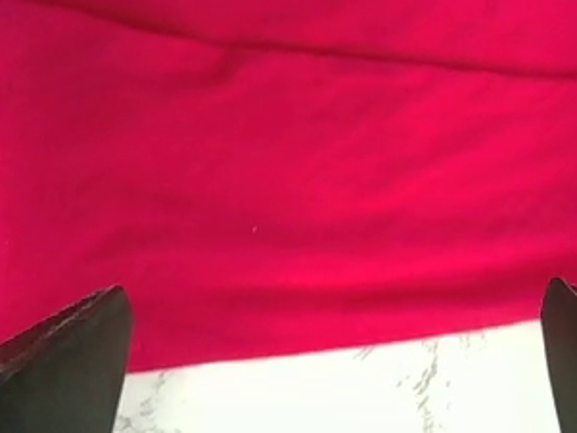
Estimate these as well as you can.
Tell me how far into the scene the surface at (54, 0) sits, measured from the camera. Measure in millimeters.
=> 256mm or so.
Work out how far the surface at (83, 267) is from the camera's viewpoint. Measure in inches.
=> Roughly 11.3in.
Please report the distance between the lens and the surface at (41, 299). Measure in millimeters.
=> The surface at (41, 299) sits about 284mm away.
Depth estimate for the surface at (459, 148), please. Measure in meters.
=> I'd say 0.328m.
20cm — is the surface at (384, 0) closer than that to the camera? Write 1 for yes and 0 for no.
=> 0
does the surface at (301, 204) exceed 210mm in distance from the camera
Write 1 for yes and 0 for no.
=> 1
